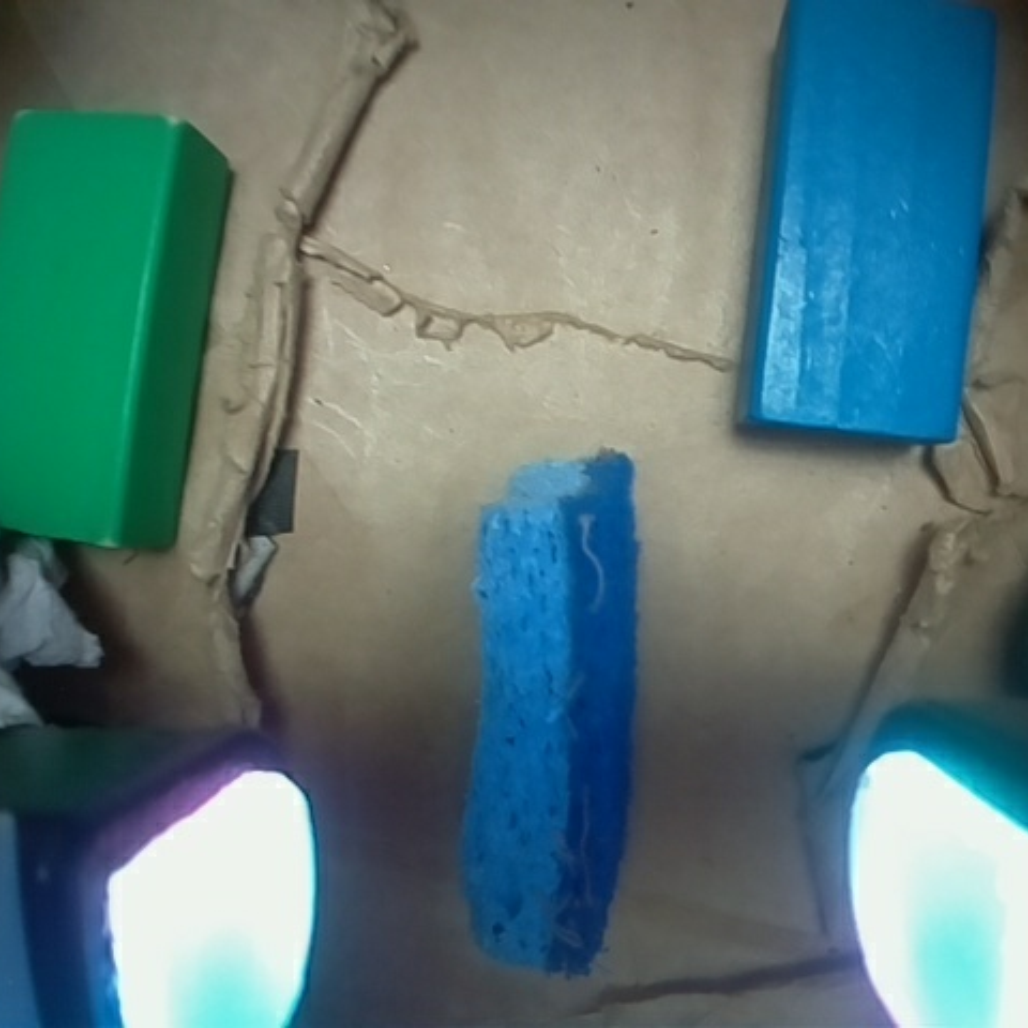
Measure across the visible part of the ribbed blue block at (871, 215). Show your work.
True size: about 3.0 cm
Opposite edges: (764, 205), (981, 227)
Size in pixels = sqrt((981 - 764)^2 + (227 - 205)^2) = 218 px
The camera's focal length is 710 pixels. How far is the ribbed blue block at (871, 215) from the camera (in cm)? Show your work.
Distance = focal length * true size / size in pixels = 710 * 3.0 / 218 = 9.8 cm
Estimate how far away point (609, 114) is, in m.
0.106
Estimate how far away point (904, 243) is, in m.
0.093
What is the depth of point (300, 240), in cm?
10.8
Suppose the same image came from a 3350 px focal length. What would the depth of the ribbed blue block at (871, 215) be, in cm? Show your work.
Distance = focal length * true size / size in pixels = 3350 * 3.0 / 218 = 46.1 cm
